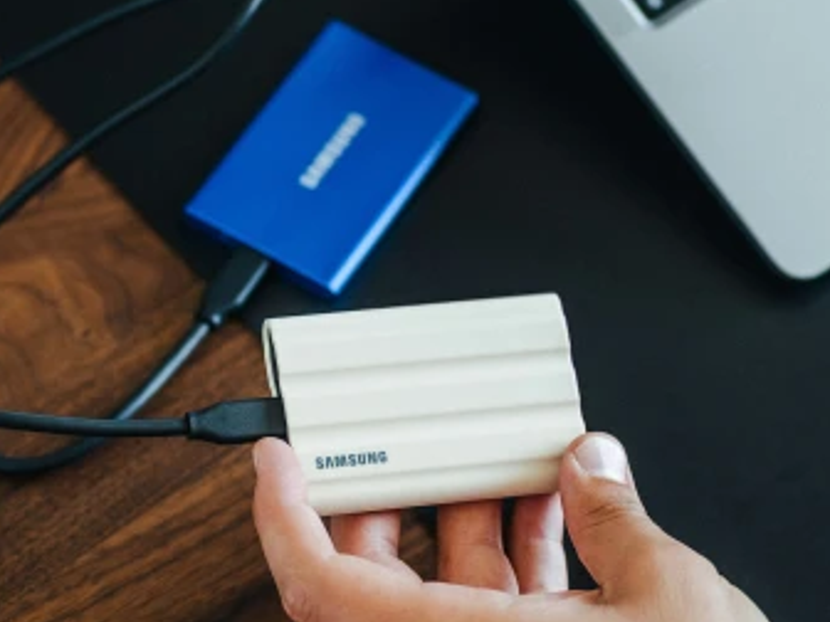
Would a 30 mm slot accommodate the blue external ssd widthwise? no
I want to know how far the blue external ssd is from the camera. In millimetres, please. approx. 951 mm
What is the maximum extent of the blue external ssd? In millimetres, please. approx. 83 mm
